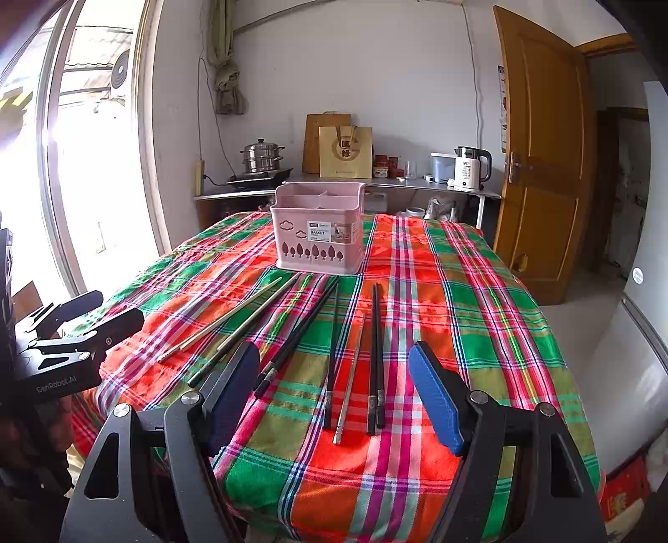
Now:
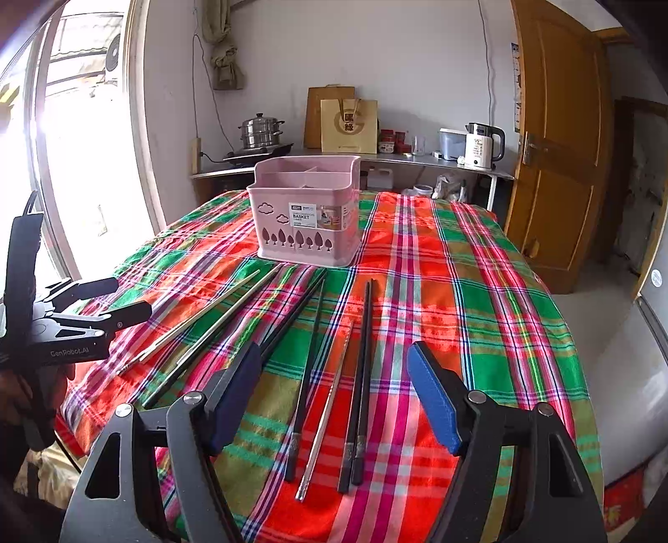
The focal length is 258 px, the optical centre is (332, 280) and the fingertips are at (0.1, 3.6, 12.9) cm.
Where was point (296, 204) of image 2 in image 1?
[313, 221]
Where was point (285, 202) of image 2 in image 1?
[304, 220]
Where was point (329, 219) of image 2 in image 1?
[341, 234]
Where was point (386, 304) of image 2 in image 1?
[390, 300]
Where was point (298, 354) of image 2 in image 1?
[323, 338]
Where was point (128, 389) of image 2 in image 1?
[169, 373]
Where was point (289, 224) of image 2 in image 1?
[306, 238]
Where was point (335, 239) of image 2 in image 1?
[346, 251]
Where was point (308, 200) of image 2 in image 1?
[323, 219]
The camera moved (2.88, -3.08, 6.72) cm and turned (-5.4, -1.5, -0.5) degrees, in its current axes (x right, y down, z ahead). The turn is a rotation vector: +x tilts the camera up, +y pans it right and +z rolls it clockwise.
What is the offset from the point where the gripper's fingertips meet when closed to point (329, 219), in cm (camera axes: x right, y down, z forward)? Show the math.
Same point in image 1: (341, 234)
Lens distortion: small
Without the rotation = (341, 234) rotated by (5.4, 1.5, 0.5) degrees = (349, 208)
Disparity in x = 349 - 329 = 20 px
Pixels from centre = 349 - 332 = 17 px
Depth = (focal length * move right - pixels from centre * move ahead) / disparity = (258 * 2.88 - 17 * 6.72) / 20 = (743.04 - 114.24) / 20 = 628.8 / 20 = 31.4 cm
Right of the camera ~ -0.3 cm
Down from the camera ~ -7.6 cm
Offset = (right, down, depth) - fingertips = (-0.3, -7.6, 31.4) - (0.1, 3.6, 12.9) = (-0.4, -11.2, 18.5) cm
Between the fingers? no
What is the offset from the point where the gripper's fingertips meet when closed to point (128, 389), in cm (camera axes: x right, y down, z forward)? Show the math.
Same point in image 1: (169, 373)
Lens distortion: too large to triangulate
Depth by eye ~ 18.3 cm
Right of the camera ~ -20.9 cm
Down from the camera ~ 11.2 cm
Offset = (right, down, depth) - fingertips = (-20.9, 11.2, 18.3) - (0.1, 3.6, 12.9) = (-21.0, 7.6, 5.4) cm
Between the fingers? no
